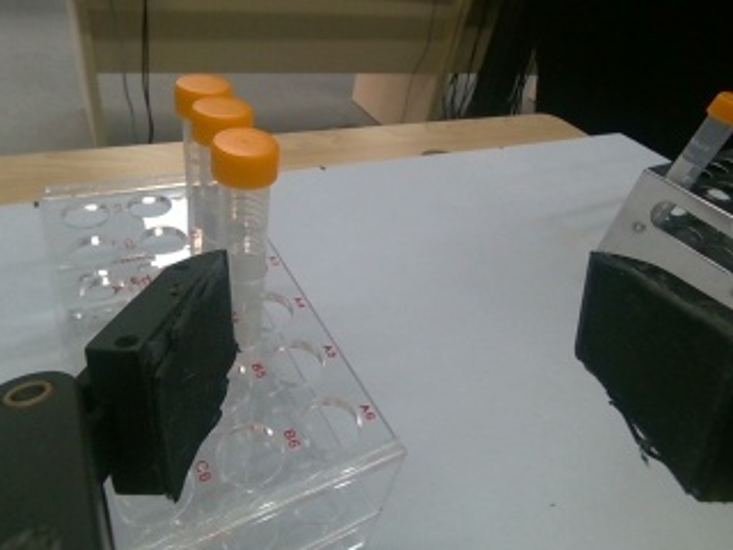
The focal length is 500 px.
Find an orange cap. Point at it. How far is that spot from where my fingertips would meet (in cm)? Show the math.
Where the fingertips would meet: pixel (399, 303), depth ≈ 11.2 cm
Orange cap: pixel (246, 152), depth ≈ 14.7 cm
Forward = object depth - fingertip depth = 14.7 - 11.2 = 3.5 cm
Right of the fingertips ≈ -4.2 cm
Down from the fingertips ≈ -4.3 cm
Straight-line distance = √(forward² + right² + down²) = √(3.5² + (-4.2)² + (-4.3)²) = 7.0 cm
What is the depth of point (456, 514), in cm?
19.9
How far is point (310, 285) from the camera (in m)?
0.289
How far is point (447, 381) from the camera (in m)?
0.251
